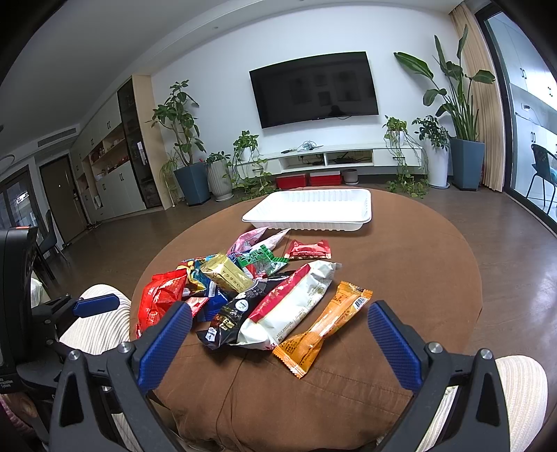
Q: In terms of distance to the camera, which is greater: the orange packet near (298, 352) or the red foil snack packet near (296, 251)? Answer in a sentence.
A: In this photo, of the orange packet near (298, 352) and the red foil snack packet near (296, 251), the more distant one is the red foil snack packet.
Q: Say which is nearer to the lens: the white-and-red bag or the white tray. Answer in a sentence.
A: Depth-wise, of the white-and-red bag and the white tray, the nearer is the white-and-red bag.
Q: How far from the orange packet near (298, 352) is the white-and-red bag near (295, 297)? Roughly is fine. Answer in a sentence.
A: A straight line from the white-and-red bag near (295, 297) to the orange packet near (298, 352) would be 66 mm long.
